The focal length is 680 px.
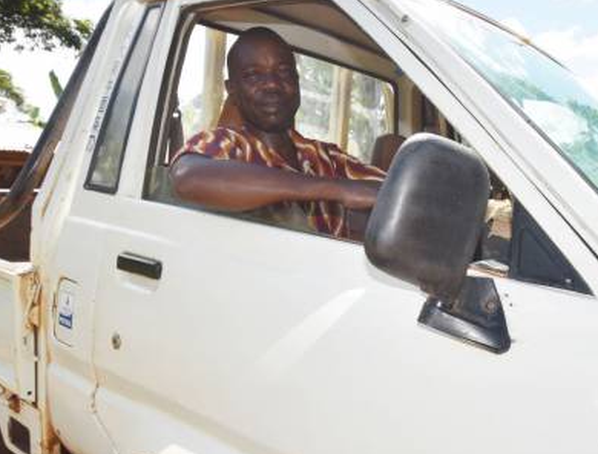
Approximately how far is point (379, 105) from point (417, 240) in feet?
7.13

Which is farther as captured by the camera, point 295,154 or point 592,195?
point 295,154

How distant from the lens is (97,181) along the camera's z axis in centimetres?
235

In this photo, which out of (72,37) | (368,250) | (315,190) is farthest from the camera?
(72,37)

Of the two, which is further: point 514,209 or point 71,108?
point 71,108

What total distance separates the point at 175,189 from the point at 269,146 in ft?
1.64

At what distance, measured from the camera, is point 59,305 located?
2321 mm

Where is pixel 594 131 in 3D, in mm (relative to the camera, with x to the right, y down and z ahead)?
(733, -238, 1722)

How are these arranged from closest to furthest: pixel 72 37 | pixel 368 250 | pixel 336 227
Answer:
pixel 368 250
pixel 336 227
pixel 72 37

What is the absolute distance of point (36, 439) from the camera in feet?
8.06

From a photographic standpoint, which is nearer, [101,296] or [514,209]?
[514,209]

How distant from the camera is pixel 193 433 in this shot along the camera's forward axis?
1.82m

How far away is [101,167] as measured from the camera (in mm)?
2356

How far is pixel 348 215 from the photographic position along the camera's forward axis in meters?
2.14

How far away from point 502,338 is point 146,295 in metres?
1.08

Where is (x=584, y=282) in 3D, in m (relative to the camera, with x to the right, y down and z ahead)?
(0.53, 0.10, 1.27)

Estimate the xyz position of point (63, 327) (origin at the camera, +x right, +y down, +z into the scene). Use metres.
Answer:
(-0.80, 0.34, 2.29)

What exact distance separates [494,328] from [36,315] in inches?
68.0

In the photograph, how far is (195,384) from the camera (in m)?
1.78

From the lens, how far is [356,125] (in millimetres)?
3150

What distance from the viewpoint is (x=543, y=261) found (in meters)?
1.35

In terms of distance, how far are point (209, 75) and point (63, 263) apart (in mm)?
905

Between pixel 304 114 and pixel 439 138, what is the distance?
1796 millimetres
